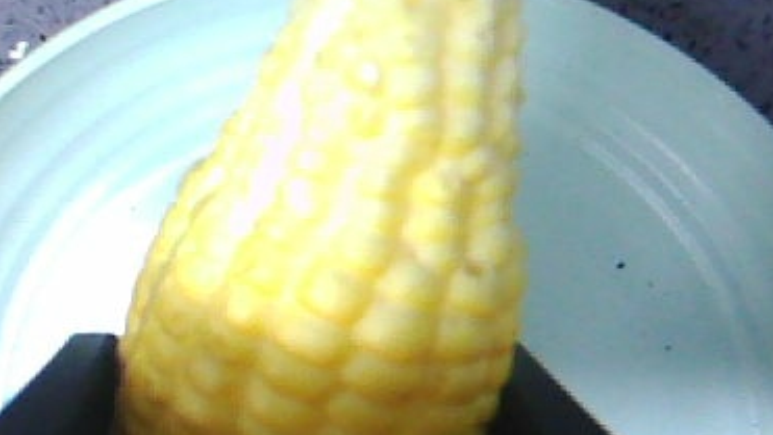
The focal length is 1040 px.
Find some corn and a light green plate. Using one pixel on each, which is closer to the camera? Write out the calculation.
Corn: pixel (321, 331), depth ≈ 9.6 cm
Light green plate: pixel (709, 304), depth ≈ 18.6 cm
Depths: 9.6 < 18.6
Closer: corn
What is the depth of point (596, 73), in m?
0.180
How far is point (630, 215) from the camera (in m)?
0.187
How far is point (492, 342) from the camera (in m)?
0.101
